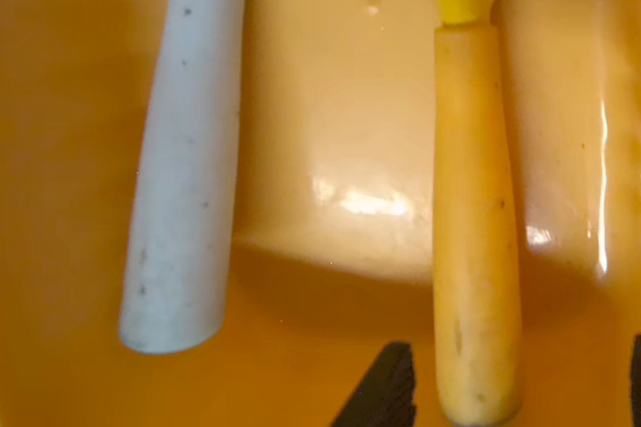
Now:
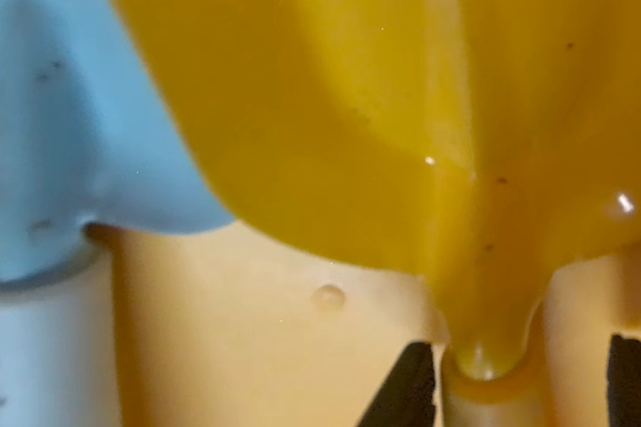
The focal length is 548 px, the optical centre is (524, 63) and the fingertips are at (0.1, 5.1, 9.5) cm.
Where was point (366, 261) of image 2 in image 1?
out of view
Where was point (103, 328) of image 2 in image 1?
out of view
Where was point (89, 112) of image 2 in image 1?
out of view
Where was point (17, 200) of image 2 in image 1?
out of view
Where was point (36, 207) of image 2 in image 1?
out of view
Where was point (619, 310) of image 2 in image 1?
[558, 22]
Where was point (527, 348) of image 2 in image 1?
[490, 12]
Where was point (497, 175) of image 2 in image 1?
out of view
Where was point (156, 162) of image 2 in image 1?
out of view
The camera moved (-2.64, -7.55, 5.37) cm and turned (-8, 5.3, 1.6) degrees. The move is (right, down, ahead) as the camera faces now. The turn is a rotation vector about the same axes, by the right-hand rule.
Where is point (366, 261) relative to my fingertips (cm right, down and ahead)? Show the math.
Same point in image 1: out of view, so can't triangulate
Estimated depth ~ 7.9 cm
Right of the camera ~ -2.3 cm
Down from the camera ~ 2.7 cm
From the fingertips = (right, down, depth) - fingertips = (-2.3, 2.7, 7.9) - (0.1, 5.1, 9.5) = (-2.4, -2.4, -1.6) cm
Between the fingers? no
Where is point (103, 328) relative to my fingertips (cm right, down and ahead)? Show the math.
Same point in image 1: out of view, so can't triangulate
Estimated depth ~ 8.7 cm
Right of the camera ~ -6.7 cm
Down from the camera ~ 3.9 cm
From the fingertips = (right, down, depth) - fingertips = (-6.7, 3.9, 8.7) - (0.1, 5.1, 9.5) = (-6.8, -1.2, -0.8) cm
Between the fingers? no
